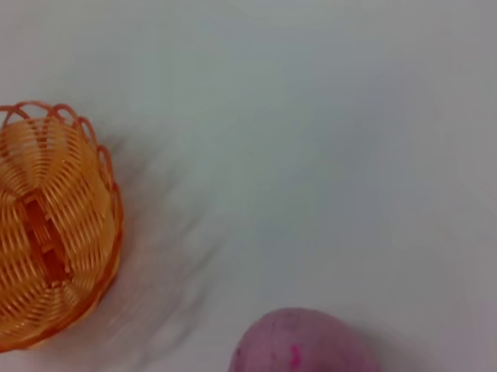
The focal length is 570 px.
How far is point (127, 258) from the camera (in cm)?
33.1
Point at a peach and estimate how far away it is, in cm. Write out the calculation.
Position in the image: (305, 352)
Endpoints: (236, 349), (369, 349)
Span in the image = 369 - 236 = 133 px
True span ≈ 5.5 cm
Depth = focal length × true span / span in the image = 570 × 5.5 / 133 = 23.6 cm
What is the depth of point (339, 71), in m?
0.364
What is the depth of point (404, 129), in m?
0.324
